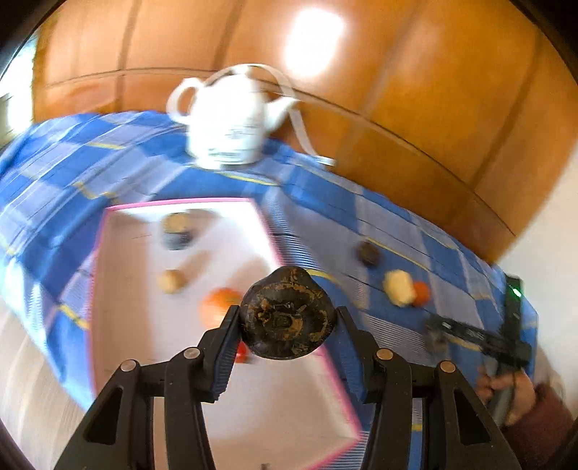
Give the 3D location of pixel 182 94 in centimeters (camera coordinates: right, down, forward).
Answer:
(-29.3, -44.2, 45.5)

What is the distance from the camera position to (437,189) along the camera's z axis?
50.6 cm

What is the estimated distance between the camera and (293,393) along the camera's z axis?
16.8cm

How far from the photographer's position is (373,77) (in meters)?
0.361

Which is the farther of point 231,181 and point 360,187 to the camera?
point 360,187

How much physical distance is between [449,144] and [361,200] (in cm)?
30.8

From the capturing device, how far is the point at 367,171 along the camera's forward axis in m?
0.531

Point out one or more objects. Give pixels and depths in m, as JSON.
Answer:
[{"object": "pink-rimmed white tray", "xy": [119, 289], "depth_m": 0.174}, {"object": "dark brown wrinkled fruit", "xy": [287, 312], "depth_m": 0.096}, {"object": "small tan fruit", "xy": [171, 280], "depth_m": 0.182}, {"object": "orange fruit", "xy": [216, 306], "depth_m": 0.169}, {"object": "white electric kettle", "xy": [227, 119], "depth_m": 0.311}]

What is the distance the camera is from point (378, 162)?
50.6 centimetres

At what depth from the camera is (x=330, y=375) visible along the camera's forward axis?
0.164 metres

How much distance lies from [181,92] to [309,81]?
0.287 metres

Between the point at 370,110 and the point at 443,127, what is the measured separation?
198mm

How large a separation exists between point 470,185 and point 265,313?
2.284 ft

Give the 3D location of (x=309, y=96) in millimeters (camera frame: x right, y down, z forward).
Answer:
(53, -368, 430)

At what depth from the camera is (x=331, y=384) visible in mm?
164

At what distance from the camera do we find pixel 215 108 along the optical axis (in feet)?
0.985

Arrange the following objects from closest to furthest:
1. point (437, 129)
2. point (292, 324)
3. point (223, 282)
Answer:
point (292, 324), point (223, 282), point (437, 129)

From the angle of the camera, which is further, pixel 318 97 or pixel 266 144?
pixel 266 144
